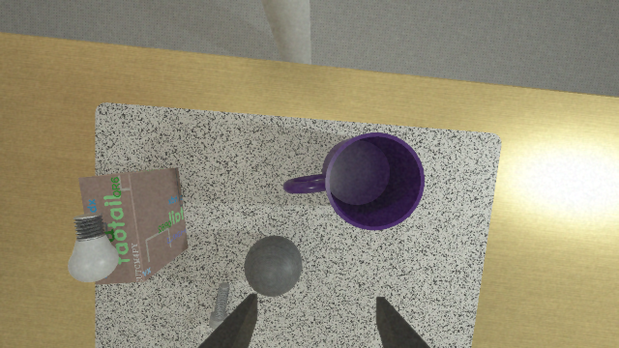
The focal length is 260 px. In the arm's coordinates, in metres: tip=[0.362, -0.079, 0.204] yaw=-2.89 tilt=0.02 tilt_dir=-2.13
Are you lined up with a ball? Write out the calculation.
Ball: at (273, 266)
Where the gripper would land: (314, 205)
Error right in the picture ≈ -0.036 m
Error up in the picture ≈ -0.042 m
Picture right, in the arm's axes = (cos(yaw), sin(yaw)) = (cos(-2.89), sin(-2.89)) = (-0.969, -0.249)
Picture up, in the arm's axes = (-sin(yaw), cos(yaw)) = (0.249, -0.969)
Move = error right × picture right + error up × picture up = -0.036 × (-0.969, -0.249) + (-0.042) × (0.249, -0.969) = (0.024, 0.050) m
New position = tip + move = (0.362, -0.079) + (0.024, 0.050) = (0.386, -0.029) m
Distance to move = √(0.024² + 0.050²) = 0.055 m
Lined up (within 0.02 m)? 0.055 ≥ 0.02, so no
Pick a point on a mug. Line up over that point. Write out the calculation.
Mug: at (368, 181)
Where the gripper would land: (314, 205)
Error right in the picture ≈ 0.056 m
Error up in the picture ≈ 0.028 m
Picture right, in the arm's axes = (cos(yaw), sin(yaw)) = (cos(-2.89), sin(-2.89)) = (-0.969, -0.249)
Picture up, in the arm's axes = (-sin(yaw), cos(yaw)) = (0.249, -0.969)
Move = error right × picture right + error up × picture up = 0.056 × (-0.969, -0.249) + 0.028 × (0.249, -0.969) = (-0.047, -0.041) m
New position = tip + move = (0.362, -0.079) + (-0.047, -0.041) = (0.315, -0.120) m
Distance to move = √((-0.047)² + (-0.041)²) = 0.062 m
Lined up already (within 0.02 m)? 0.062 ≥ 0.02, so no
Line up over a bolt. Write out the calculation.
Bolt: at (220, 305)
Where the gripper would land: (314, 205)
Error right in the picture ≈ -0.100 m
Error up in the picture ≈ -0.107 m
Picture right, in the arm's axes = (cos(yaw), sin(yaw)) = (cos(-2.89), sin(-2.89)) = (-0.969, -0.249)
Picture up, in the arm's axes = (-sin(yaw), cos(yaw)) = (0.249, -0.969)
Move = error right × picture right + error up × picture up = -0.100 × (-0.969, -0.249) + (-0.107) × (0.249, -0.969) = (0.070, 0.129) m
New position = tip + move = (0.362, -0.079) + (0.070, 0.129) = (0.432, 0.050) m
Distance to move = √(0.070² + 0.129²) = 0.147 m
Lined up already (within 0.02 m)? 0.147 ≥ 0.02, so no
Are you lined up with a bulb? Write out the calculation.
Bulb: at (92, 249)
Where the gripper would land: (314, 205)
Error right in the picture ≈ -0.159 m
Error up in the picture ≈ -0.013 m
Picture right, in the arm's axes = (cos(yaw), sin(yaw)) = (cos(-2.89), sin(-2.89)) = (-0.969, -0.249)
Picture up, in the arm's axes = (-sin(yaw), cos(yaw)) = (0.249, -0.969)
Move = error right × picture right + error up × picture up = -0.159 × (-0.969, -0.249) + (-0.013) × (0.249, -0.969) = (0.151, 0.052) m
New position = tip + move = (0.362, -0.079) + (0.151, 0.052) = (0.513, -0.027) m
Distance to move = √(0.151² + 0.052²) = 0.160 m
Lined up (within 0.02 m)? 0.160 ≥ 0.02, so no
